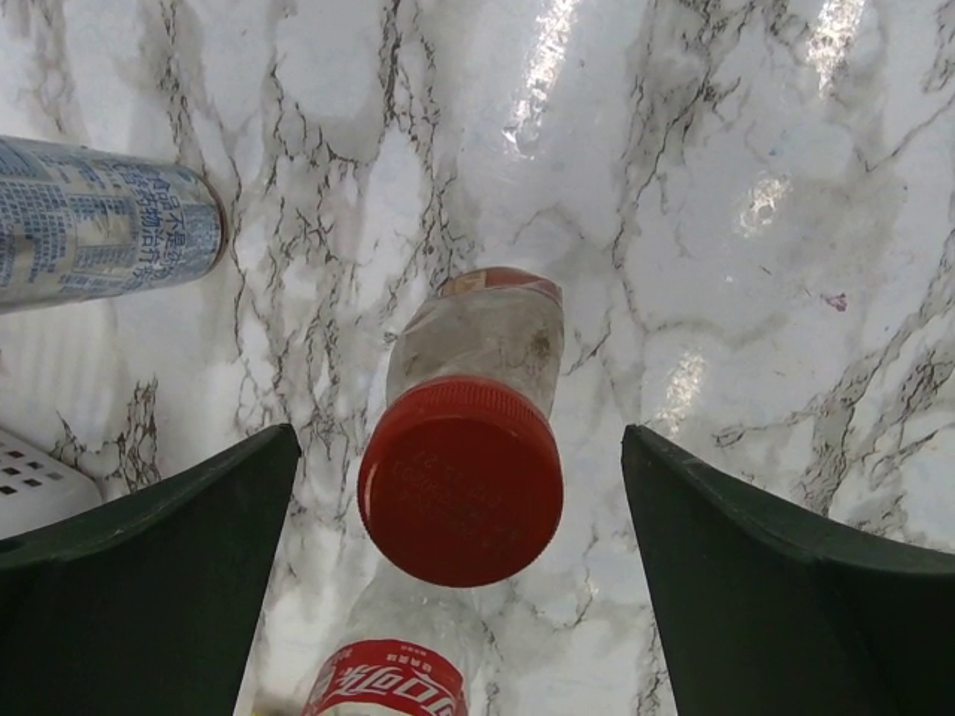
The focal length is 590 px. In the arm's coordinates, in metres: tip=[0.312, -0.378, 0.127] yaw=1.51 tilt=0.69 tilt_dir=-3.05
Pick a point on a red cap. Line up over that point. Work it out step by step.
Red cap: at (460, 481)
Going straight down, the gripper lands at: (456, 438)
Error right in the image ≈ 0.009 m
Error up in the image ≈ 0.006 m (measured in the arm's xy plane; from this camera angle, the point appears below the landing spot)
Image right, in the arm's axes = (cos(yaw), sin(yaw)) = (cos(1.51), sin(1.51)) = (0.061, 0.998)
Image up, in the arm's axes = (-sin(yaw), cos(yaw)) = (-0.998, 0.061)
Move = error right × image right + error up × image up = 0.009 × (0.061, 0.998) + 0.006 × (-0.998, 0.061) = (-0.005, 0.009) m
Target = tip + move = (0.312, -0.378) + (-0.005, 0.009) = (0.307, -0.369) m
Distance to move = √((-0.005)² + 0.009²) = 0.010 m
Lined up before moving (within 0.02 m)? 0.010 < 0.02, so yes
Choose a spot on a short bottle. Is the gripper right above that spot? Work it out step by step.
Short bottle: at (485, 336)
Going straight down, the gripper lands at: (456, 438)
Error right in the image ≈ 0.007 m
Error up in the image ≈ 0.026 m
Image right, in the arm's axes = (cos(yaw), sin(yaw)) = (cos(1.51), sin(1.51)) = (0.061, 0.998)
Image up, in the arm's axes = (-sin(yaw), cos(yaw)) = (-0.998, 0.061)
Move = error right × image right + error up × image up = 0.007 × (0.061, 0.998) + 0.026 × (-0.998, 0.061) = (-0.026, 0.009) m
Target = tip + move = (0.312, -0.378) + (-0.026, 0.009) = (0.286, -0.369) m
Distance to move = √((-0.026)² + 0.009²) = 0.028 m
Lined up (within 0.02 m)? 0.028 ≥ 0.02, so no
